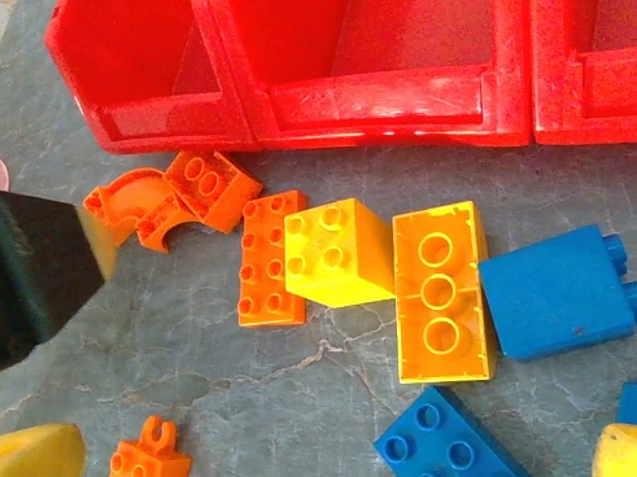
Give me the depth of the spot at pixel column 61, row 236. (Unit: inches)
About 8.3 in from the camera.
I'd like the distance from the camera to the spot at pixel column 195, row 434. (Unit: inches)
That's 9.7 in.
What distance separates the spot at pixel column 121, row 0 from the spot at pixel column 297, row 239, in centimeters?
My estimate is 19.2 cm.
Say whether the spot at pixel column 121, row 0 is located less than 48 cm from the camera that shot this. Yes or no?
Yes
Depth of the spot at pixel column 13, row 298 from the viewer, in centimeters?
It's 19.6 cm away.
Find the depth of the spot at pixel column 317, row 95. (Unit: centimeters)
20.8 cm or so.
